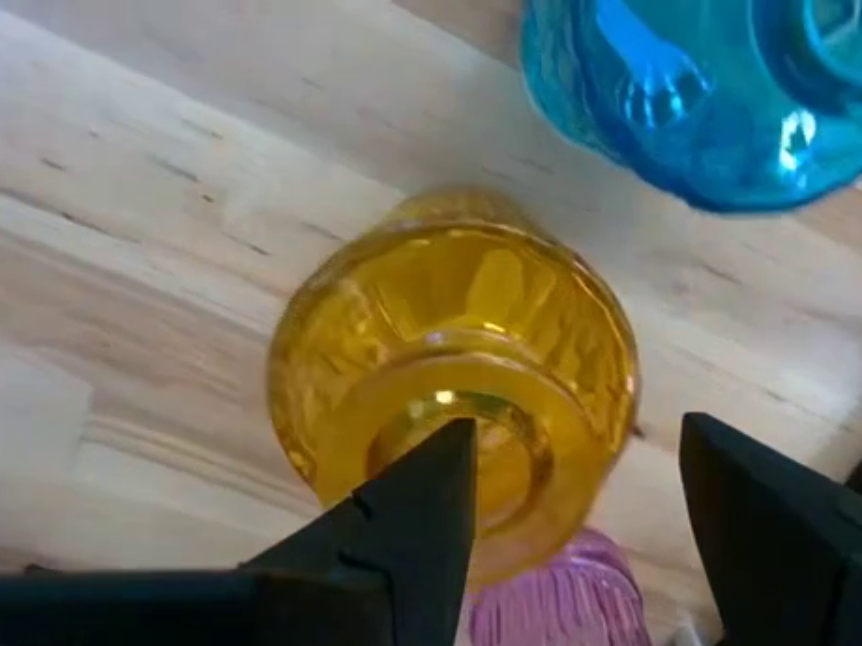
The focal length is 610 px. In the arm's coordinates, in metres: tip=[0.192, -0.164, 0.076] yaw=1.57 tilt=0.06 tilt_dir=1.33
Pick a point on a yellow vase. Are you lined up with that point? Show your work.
Yellow vase: at (456, 321)
Where the gripper would land: (576, 423)
Gap right in the picture ~ -0.022 m
Gap up in the picture ~ 0.018 m
Picture right, in the arm's axes = (cos(yaw), sin(yaw)) = (cos(1.57), sin(1.57)) = (0.001, 1.000)
Picture up, in the arm's axes = (-sin(yaw), cos(yaw)) = (-1.000, 0.001)
Move = gap right * picture right + gap up * picture up = -0.022 * (0.001, 1.000) + 0.018 * (-1.000, 0.001) = (-0.018, -0.022) m
Goal = tip + move = (0.192, -0.164) + (-0.018, -0.022) = (0.174, -0.186) m
Distance to move = sqrt((-0.018)**2 + (-0.022)**2) = 0.028 m
Lined up (within 0.02 m)? 0.028 >= 0.02, so no
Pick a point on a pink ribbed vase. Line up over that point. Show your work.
Pink ribbed vase: at (555, 618)
Where the gripper would land: (576, 423)
Gap right in the picture ~ 0.004 m
Gap up in the picture ~ -0.101 m
Picture right, in the arm's axes = (cos(yaw), sin(yaw)) = (cos(1.57), sin(1.57)) = (0.001, 1.000)
Picture up, in the arm's axes = (-sin(yaw), cos(yaw)) = (-1.000, 0.001)
Move = gap right * picture right + gap up * picture up = 0.004 * (0.001, 1.000) + (-0.101) * (-1.000, 0.001) = (0.101, 0.004) m
Goal = tip + move = (0.192, -0.164) + (0.101, 0.004) = (0.293, -0.160) m
Distance to move = sqrt(0.101**2 + 0.004**2) = 0.101 m
Lined up already (within 0.02 m)? 0.101 >= 0.02, so no
